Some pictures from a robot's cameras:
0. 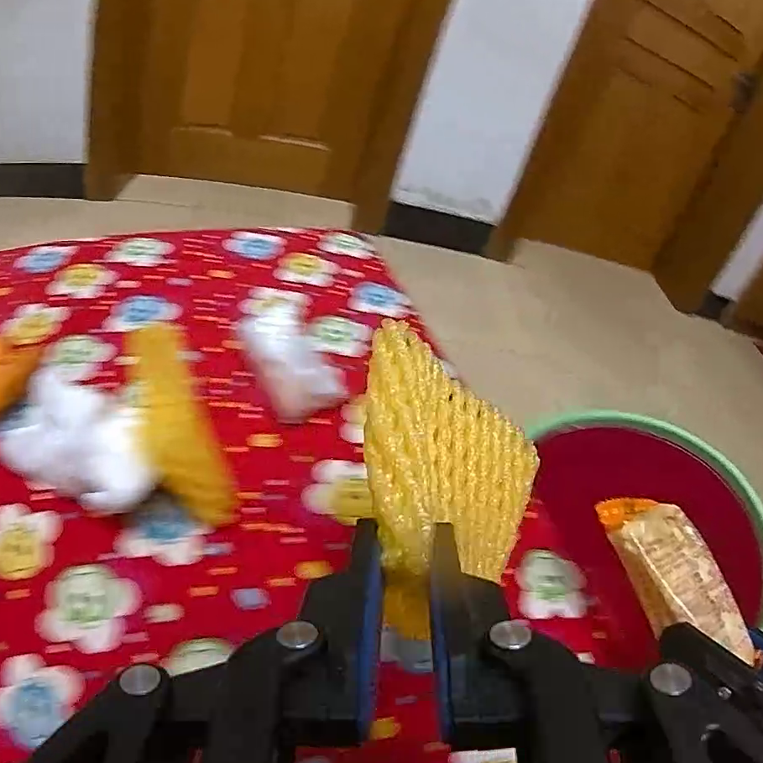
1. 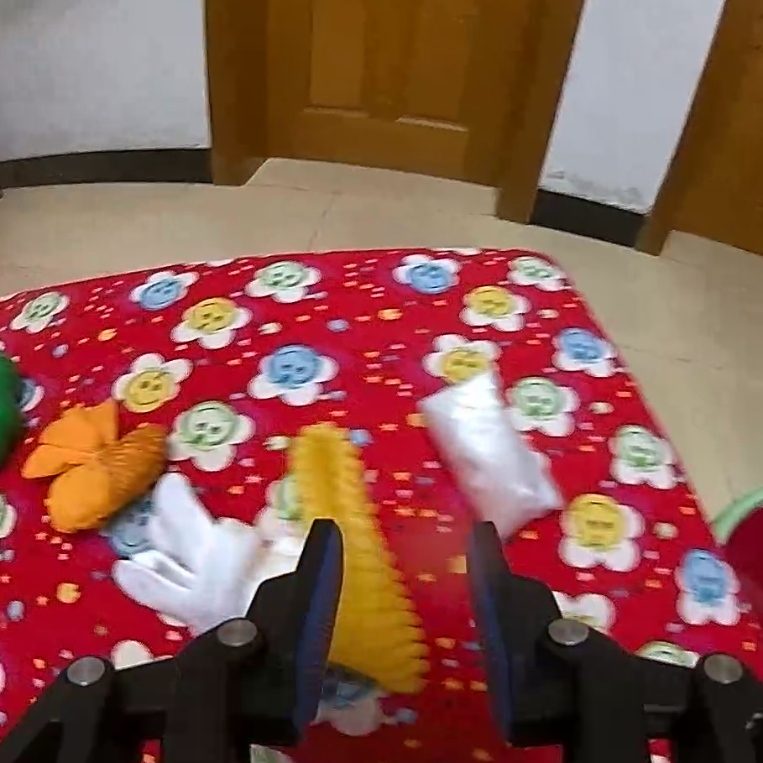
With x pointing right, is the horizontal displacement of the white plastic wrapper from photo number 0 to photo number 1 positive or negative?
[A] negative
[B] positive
B

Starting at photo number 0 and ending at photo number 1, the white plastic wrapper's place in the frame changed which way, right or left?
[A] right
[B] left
A

